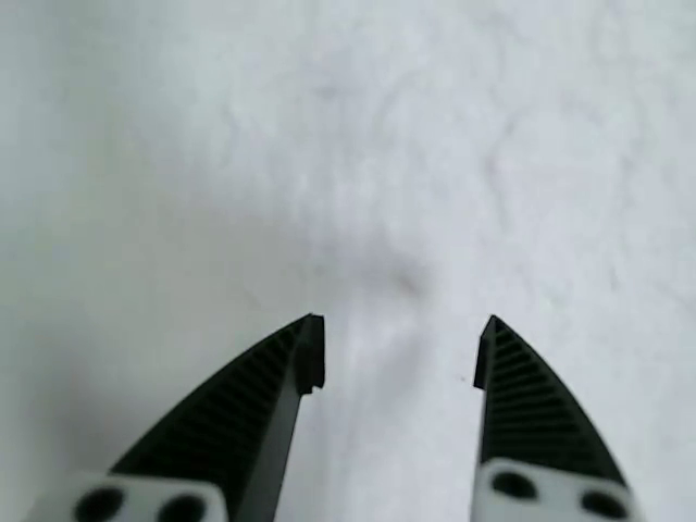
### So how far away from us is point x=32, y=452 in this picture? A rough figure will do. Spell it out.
Eighteen centimetres

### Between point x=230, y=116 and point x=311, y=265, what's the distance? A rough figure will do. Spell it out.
Five centimetres

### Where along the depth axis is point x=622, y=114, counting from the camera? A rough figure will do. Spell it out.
Thirteen centimetres

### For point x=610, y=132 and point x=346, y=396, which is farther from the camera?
Point x=346, y=396

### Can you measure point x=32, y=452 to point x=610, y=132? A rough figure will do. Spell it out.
Twenty-two centimetres

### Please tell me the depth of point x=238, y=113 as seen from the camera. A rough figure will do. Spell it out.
Fifteen centimetres

